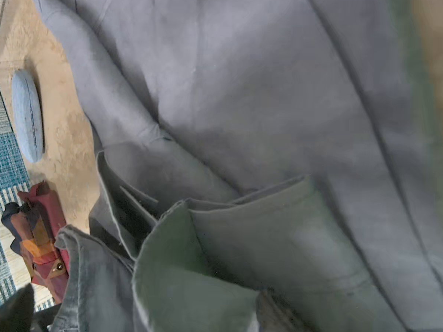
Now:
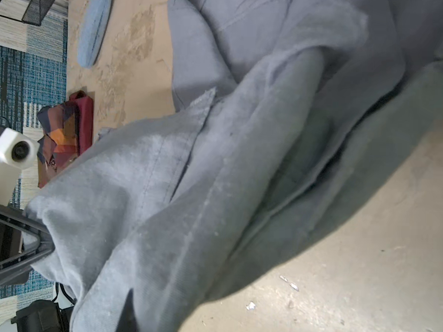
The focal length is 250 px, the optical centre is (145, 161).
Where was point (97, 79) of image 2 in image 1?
[53, 171]
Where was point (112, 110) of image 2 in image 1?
[80, 213]
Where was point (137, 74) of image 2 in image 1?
[94, 186]
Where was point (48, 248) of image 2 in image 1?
moved
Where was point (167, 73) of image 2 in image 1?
hidden
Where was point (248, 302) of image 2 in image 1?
out of view
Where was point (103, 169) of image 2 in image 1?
out of view
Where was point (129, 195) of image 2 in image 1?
out of view
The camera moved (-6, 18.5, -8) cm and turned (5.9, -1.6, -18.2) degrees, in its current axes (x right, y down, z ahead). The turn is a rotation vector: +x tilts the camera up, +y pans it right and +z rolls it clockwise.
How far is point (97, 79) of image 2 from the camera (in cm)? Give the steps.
Same point in image 1: (53, 171)
Lens distortion: small, but non-square pixels can throw off triangulation
Depth ≈ 55.9 cm
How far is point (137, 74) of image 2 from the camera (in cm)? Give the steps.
Same point in image 1: (94, 186)
Lens distortion: small, but non-square pixels can throw off triangulation
Depth ≈ 42.5 cm
